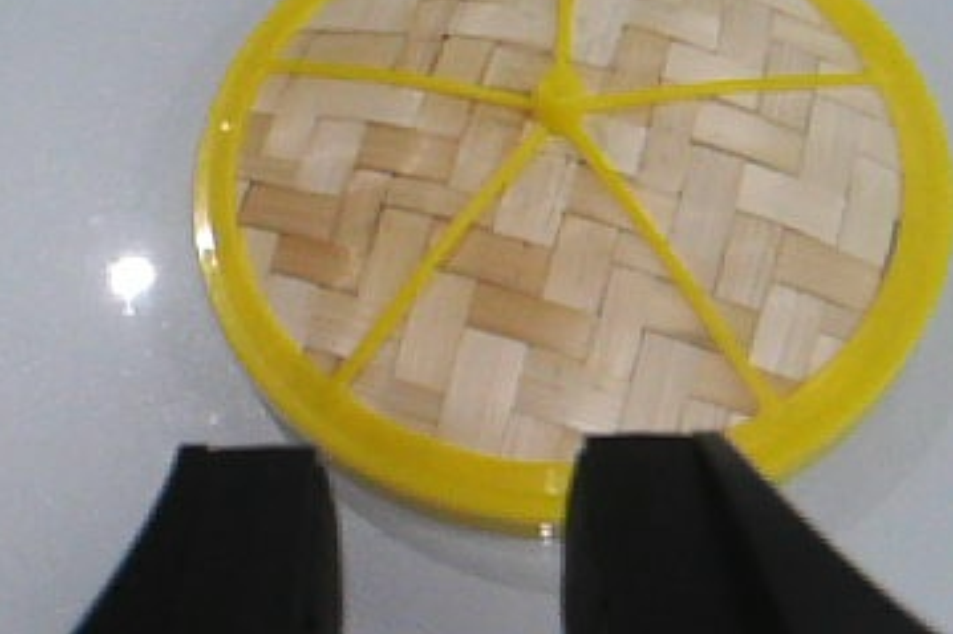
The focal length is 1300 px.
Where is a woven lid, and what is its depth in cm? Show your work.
Location: (572, 165)
Edge pixels: (211, 278), (935, 120)
Apparent size = √((935 − 211)² + (278 − 120)²) = 741 px
True size ≈ 21.5 cm
Distance = focal length × true size / apparent size = 1300 × 21.5 / 741 = 37.7 cm
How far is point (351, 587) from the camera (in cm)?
34.4
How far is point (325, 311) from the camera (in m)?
0.36
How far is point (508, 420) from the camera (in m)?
0.34
